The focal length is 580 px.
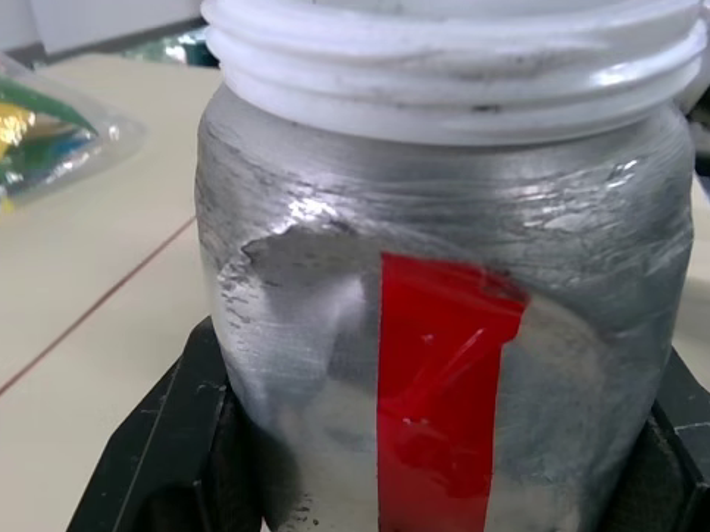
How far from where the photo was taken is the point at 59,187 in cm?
38.7

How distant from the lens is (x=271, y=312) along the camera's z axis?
0.06 meters

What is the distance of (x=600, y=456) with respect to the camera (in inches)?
2.42

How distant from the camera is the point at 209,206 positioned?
6.1 cm

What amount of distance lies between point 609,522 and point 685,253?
0.04 meters

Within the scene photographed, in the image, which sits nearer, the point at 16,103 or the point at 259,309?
the point at 259,309

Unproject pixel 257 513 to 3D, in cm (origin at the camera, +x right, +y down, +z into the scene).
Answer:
(-1.3, 3.2, 7.5)

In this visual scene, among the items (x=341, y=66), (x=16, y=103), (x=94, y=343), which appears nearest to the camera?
(x=341, y=66)

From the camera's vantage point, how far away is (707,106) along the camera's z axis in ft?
0.91

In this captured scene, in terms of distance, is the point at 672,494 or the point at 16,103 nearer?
the point at 672,494

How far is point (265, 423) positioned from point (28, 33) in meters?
0.83

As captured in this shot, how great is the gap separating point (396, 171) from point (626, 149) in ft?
0.07

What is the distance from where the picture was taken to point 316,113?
0.172 feet

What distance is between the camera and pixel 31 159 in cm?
36.5

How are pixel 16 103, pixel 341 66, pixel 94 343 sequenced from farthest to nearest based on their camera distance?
pixel 16 103, pixel 94 343, pixel 341 66

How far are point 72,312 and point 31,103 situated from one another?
0.599 ft

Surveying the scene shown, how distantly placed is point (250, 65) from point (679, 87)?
41 millimetres

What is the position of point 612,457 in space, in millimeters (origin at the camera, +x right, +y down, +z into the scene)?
(28, 21, 63)

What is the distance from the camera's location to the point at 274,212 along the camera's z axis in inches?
2.20

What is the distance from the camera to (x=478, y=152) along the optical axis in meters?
0.05

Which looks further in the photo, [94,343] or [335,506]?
[94,343]

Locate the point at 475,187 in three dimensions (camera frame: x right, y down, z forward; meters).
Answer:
(0.011, -0.007, 0.052)
